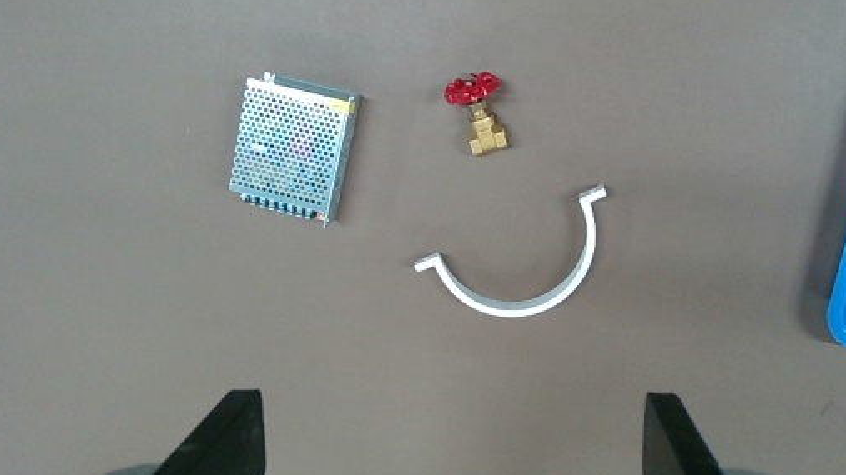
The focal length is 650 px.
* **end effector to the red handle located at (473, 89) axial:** 43.1 cm
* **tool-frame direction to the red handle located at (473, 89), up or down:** up
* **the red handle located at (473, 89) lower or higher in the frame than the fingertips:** higher
